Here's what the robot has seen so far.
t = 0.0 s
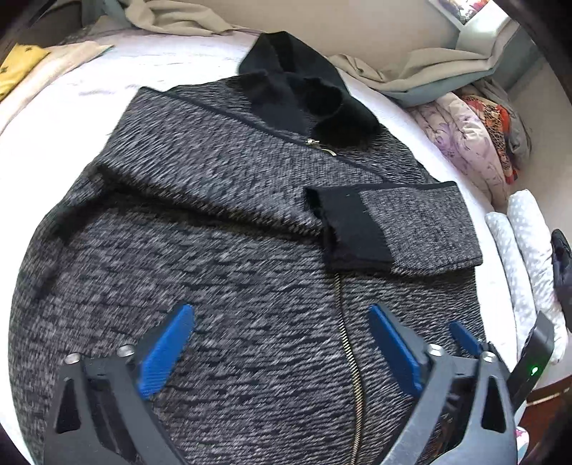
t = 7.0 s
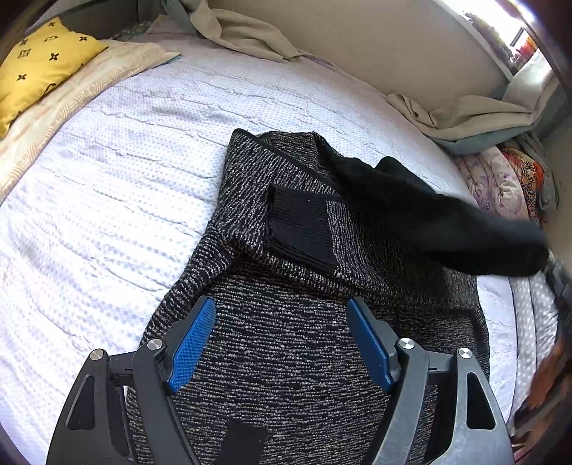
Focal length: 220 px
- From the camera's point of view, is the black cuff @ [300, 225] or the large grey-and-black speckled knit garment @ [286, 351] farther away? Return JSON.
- {"result": "black cuff"}
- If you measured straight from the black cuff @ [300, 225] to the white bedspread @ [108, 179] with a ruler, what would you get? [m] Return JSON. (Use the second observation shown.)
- {"result_m": 0.223}
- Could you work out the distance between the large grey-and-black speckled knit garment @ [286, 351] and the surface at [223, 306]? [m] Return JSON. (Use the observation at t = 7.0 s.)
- {"result_m": 0.063}
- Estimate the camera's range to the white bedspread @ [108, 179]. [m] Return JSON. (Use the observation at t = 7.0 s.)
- {"result_m": 0.186}
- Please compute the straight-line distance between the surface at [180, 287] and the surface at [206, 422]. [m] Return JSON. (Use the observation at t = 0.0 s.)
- {"result_m": 0.087}
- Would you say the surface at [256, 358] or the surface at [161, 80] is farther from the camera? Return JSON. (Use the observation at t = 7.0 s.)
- {"result": "surface at [161, 80]"}
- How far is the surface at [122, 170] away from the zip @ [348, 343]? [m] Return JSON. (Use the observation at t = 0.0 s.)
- {"result_m": 0.207}
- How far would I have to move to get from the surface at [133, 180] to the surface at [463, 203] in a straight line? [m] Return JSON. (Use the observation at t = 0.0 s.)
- {"result_m": 0.431}
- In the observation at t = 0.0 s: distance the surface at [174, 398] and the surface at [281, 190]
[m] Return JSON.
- {"result_m": 0.183}
